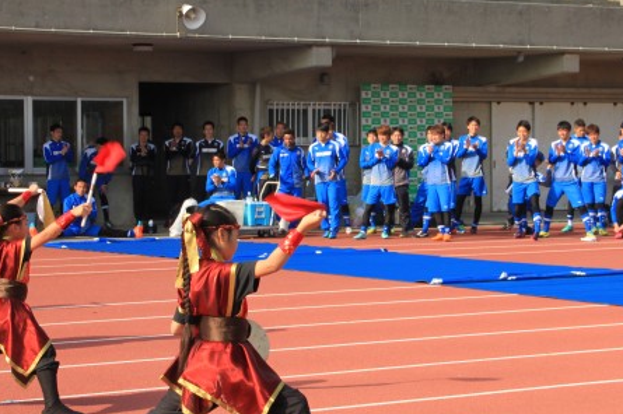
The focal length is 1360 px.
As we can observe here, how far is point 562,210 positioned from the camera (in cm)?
2937

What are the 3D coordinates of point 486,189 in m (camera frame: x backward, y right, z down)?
(-25.91, 3.34, -0.33)

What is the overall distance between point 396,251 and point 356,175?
740cm

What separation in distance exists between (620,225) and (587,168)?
111 centimetres

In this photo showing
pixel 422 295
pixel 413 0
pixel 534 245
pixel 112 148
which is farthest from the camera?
pixel 413 0

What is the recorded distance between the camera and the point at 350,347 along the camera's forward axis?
1094cm

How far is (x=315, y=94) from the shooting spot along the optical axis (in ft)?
87.1

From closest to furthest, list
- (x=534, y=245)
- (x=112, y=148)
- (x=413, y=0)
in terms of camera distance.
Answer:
(x=112, y=148) < (x=534, y=245) < (x=413, y=0)

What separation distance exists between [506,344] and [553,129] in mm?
18503

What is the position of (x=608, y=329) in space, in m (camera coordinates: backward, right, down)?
(-11.61, 2.54, 1.05)

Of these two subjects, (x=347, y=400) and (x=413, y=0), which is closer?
(x=347, y=400)

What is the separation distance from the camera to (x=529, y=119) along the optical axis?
28.5 meters

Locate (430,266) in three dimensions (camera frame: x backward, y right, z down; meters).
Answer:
(-17.26, 1.51, 0.75)

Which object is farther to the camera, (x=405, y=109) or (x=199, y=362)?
(x=405, y=109)

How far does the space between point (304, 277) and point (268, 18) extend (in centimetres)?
832

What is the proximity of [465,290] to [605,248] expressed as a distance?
619 cm

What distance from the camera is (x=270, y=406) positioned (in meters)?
6.35

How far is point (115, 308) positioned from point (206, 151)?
1097 centimetres

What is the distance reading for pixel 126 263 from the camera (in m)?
18.5

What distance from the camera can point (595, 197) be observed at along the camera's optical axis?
73.6 ft

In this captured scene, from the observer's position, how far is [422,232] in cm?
2305

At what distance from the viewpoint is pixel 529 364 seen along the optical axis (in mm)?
9947

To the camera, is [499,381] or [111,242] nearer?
[499,381]
